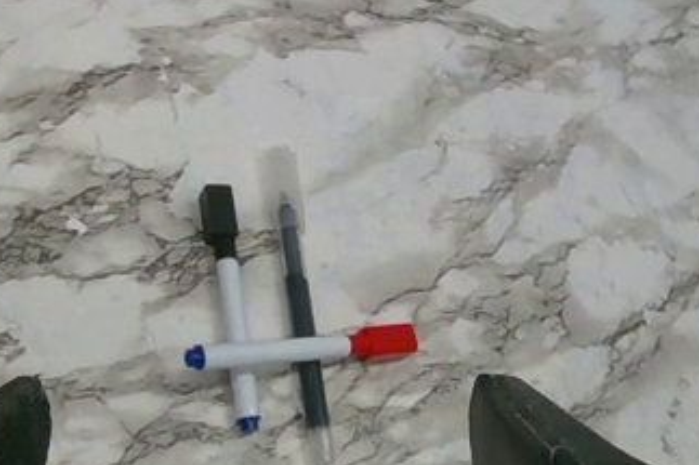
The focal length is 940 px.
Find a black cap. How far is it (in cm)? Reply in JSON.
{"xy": [217, 197], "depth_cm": 39.3}
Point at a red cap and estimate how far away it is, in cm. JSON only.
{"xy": [381, 342], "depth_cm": 39.0}
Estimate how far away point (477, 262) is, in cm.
44.1
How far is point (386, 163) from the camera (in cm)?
44.6
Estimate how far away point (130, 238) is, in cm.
38.5
